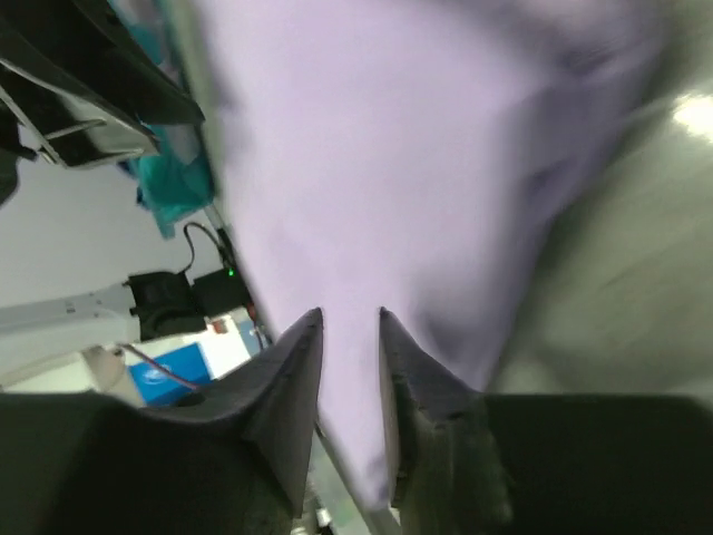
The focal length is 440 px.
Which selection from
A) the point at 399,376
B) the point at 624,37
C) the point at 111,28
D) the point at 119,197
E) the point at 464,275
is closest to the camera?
the point at 624,37

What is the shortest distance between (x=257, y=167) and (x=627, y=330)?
292mm

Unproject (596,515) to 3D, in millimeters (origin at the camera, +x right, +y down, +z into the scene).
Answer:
(15, 17, 29)

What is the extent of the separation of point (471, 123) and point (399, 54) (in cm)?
3.4

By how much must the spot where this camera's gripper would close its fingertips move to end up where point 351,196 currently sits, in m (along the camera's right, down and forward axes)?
(-0.001, -0.049, 0.046)

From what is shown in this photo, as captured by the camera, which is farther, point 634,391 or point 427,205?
point 427,205

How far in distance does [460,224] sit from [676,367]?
65mm

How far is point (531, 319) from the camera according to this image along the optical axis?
11.8cm

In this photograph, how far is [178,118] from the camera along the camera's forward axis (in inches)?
11.01

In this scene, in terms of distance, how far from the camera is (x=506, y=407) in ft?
0.116

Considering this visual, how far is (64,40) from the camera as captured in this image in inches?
10.27

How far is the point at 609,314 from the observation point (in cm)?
9.5

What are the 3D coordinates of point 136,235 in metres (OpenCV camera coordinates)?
(-0.427, -0.055, 0.813)

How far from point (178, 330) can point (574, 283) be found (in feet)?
1.777

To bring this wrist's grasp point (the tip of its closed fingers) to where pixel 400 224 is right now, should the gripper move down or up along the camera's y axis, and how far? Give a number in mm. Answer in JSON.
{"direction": "up", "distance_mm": 34}

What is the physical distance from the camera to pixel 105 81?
0.904ft

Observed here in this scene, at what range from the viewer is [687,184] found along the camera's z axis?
0.234ft

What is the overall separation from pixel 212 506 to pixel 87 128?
11.29 inches

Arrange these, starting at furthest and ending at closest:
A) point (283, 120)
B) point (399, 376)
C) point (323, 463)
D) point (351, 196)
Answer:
point (323, 463), point (283, 120), point (351, 196), point (399, 376)

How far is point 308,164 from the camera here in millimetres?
230

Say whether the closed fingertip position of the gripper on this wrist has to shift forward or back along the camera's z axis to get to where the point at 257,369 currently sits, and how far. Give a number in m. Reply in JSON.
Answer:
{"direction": "back", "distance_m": 0.056}

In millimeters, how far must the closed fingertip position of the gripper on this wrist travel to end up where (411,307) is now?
42

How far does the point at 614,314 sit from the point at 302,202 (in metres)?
0.199

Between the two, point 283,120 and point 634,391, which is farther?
point 283,120

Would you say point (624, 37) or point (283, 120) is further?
point (283, 120)

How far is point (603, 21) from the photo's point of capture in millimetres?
73

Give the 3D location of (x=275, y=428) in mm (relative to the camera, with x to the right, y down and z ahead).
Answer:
(-18, 34, 90)
